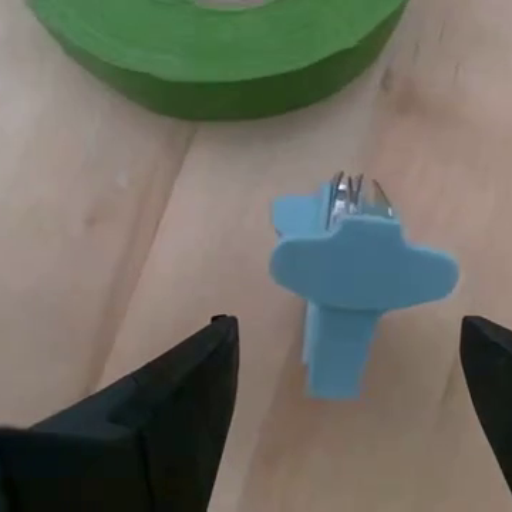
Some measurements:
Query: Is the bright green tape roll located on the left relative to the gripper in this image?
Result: Yes.
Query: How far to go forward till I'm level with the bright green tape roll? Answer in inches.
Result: Approx. 1.1 inches.
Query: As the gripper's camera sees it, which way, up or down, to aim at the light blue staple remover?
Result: Up.
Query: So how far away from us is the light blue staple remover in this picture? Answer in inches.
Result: Approx. 3.7 inches.
